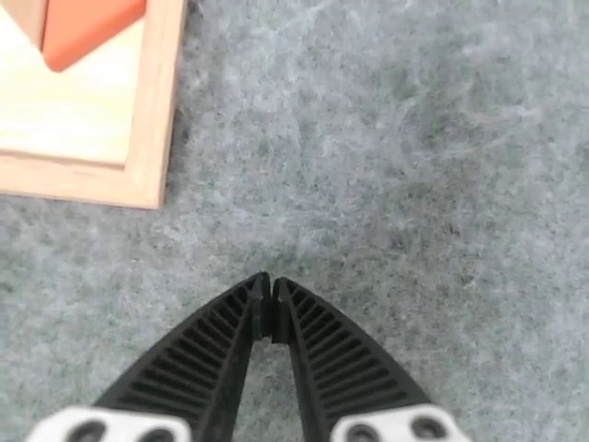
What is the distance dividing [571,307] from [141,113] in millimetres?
169

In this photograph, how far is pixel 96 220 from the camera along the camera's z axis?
130 mm

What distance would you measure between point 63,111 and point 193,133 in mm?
39

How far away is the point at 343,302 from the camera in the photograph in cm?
14.3

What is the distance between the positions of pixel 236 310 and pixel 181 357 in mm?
24

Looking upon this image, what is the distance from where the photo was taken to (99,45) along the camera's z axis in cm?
12.9

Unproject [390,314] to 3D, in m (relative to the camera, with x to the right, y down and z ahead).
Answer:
(0.035, 0.034, 0.146)

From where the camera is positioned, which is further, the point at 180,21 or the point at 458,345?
the point at 458,345

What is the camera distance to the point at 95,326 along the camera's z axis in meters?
0.129

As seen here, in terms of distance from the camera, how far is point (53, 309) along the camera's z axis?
0.417 ft

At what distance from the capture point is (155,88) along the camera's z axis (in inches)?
5.07

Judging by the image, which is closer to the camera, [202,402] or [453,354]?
[202,402]

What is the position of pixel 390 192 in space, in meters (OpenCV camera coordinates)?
(0.035, -0.008, 0.147)

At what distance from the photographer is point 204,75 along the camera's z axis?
13.8cm

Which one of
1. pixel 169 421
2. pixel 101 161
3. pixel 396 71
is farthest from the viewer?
pixel 396 71

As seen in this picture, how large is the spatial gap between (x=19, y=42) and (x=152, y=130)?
4.7cm

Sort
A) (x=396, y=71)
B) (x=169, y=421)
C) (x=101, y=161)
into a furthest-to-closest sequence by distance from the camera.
(x=396, y=71) → (x=101, y=161) → (x=169, y=421)

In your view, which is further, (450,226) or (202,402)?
(450,226)

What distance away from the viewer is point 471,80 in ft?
0.507

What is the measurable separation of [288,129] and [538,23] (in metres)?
0.108

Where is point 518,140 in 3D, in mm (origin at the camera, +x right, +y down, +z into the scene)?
(86, -29, 158)

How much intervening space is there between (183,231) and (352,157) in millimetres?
62

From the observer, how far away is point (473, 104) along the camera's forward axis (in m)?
0.154
